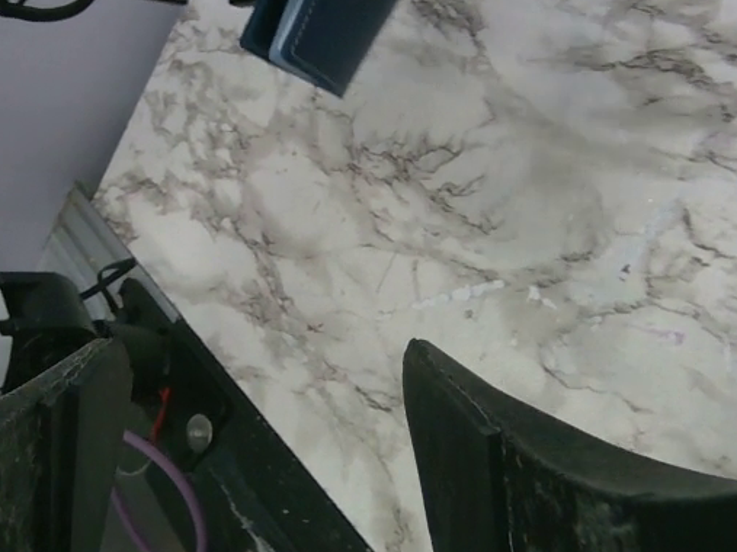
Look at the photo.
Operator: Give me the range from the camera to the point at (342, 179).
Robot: about 0.444 metres
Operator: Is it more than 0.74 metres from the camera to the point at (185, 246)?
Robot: no
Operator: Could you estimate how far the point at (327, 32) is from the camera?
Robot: about 0.245 metres
